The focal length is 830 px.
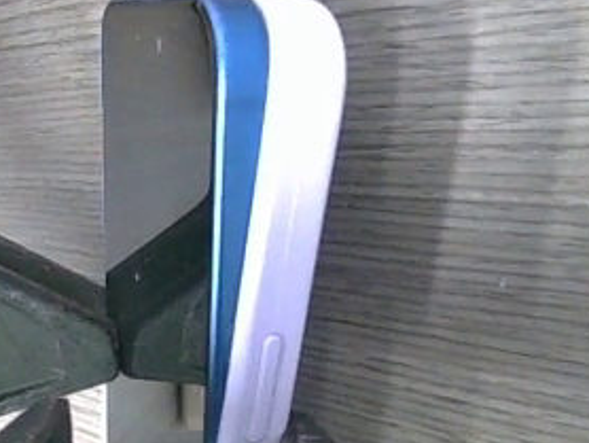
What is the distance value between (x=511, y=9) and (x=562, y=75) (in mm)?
14

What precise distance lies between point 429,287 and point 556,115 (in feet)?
0.117

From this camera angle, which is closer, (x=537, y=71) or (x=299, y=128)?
(x=299, y=128)

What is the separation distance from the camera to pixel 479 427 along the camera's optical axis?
0.490ft

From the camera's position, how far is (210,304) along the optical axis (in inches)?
4.74

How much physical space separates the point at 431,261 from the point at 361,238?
0.014m

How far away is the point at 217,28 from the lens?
116mm

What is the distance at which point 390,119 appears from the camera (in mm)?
155

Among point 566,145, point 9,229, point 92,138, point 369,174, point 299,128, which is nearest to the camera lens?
point 299,128

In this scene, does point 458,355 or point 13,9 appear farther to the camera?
point 13,9

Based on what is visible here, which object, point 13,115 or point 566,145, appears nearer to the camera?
point 566,145

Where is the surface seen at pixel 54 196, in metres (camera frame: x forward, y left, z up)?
(0.210, 0.062, 0.007)

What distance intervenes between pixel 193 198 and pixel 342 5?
53 millimetres

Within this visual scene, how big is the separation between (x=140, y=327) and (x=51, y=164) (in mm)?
79

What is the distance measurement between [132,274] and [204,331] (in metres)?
0.026

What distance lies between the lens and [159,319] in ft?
0.461

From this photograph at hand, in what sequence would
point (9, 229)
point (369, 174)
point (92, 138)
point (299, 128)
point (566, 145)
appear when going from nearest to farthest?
point (299, 128)
point (566, 145)
point (369, 174)
point (92, 138)
point (9, 229)

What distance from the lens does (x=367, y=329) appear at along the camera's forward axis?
6.34 inches

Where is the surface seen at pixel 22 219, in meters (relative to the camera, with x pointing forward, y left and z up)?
(0.219, 0.074, 0.001)

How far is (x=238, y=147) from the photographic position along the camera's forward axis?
115 millimetres

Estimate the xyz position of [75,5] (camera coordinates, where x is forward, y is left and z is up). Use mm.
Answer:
(199, 52, 51)

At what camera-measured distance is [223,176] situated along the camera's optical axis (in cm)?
11.5

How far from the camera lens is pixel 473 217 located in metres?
0.147
